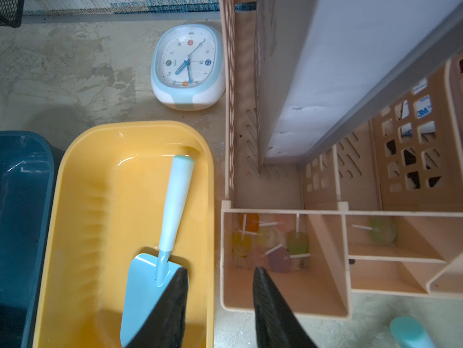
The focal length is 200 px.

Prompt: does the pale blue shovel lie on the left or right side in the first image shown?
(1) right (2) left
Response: 2

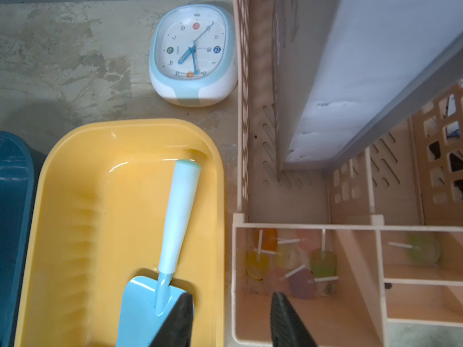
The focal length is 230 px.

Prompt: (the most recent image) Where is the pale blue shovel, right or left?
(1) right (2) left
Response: 2

